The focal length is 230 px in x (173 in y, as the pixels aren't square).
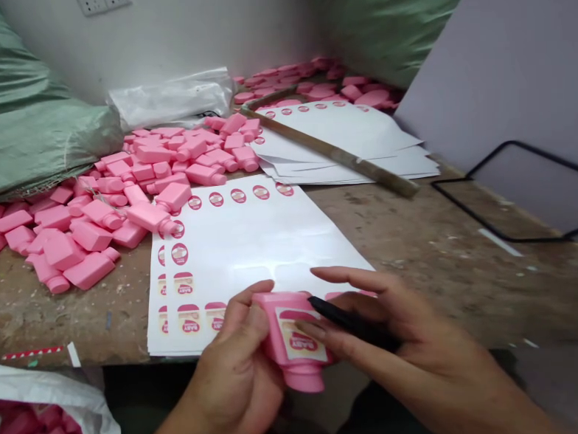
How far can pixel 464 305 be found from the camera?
0.366 meters

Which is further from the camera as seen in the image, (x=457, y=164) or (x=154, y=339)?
(x=457, y=164)

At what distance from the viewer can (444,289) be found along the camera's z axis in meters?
0.378

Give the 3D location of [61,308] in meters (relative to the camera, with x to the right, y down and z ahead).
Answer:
(-0.303, 0.183, 0.232)

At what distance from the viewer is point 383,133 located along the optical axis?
0.602 m

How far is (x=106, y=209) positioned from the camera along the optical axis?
30.4cm

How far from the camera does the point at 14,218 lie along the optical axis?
270mm

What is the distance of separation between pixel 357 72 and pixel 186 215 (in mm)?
670

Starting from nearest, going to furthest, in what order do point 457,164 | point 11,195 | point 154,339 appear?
point 154,339 → point 11,195 → point 457,164

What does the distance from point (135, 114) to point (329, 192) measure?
2.032ft

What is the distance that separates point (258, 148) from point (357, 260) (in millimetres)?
381

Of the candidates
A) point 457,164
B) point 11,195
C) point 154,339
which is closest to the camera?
point 154,339

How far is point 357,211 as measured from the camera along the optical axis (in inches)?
18.10

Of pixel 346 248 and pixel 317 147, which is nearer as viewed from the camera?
pixel 346 248

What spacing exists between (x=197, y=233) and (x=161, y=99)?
591 millimetres

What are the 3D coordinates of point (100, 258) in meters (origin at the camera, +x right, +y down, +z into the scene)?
(-0.264, 0.088, 0.272)

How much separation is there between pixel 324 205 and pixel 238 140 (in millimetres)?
280

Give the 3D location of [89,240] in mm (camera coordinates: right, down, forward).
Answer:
(-284, 52, 268)

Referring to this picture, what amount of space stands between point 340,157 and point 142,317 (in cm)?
50.3

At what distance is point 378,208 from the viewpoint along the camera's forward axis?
47.2 centimetres

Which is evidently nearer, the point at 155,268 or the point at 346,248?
the point at 155,268

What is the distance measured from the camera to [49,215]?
31.3 cm

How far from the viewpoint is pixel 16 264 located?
9.99 inches
